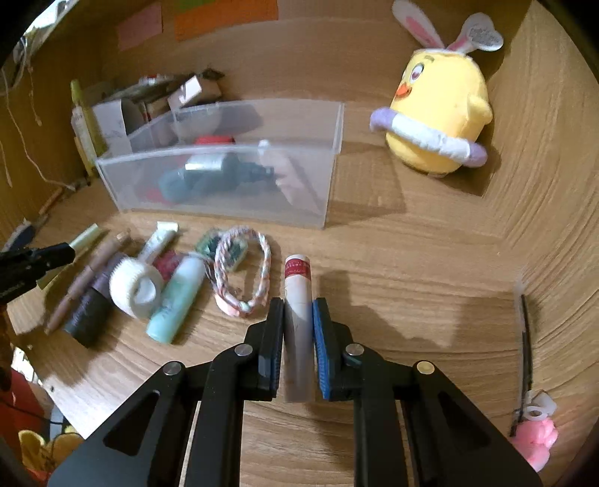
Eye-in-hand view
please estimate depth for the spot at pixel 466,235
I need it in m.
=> 0.188 m
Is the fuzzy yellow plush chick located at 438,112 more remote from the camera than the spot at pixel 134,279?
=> Yes
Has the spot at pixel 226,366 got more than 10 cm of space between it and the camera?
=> No
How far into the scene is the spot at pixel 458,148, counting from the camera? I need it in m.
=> 0.173 m
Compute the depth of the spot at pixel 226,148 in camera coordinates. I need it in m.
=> 0.150 m
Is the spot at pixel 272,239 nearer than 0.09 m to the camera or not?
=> No
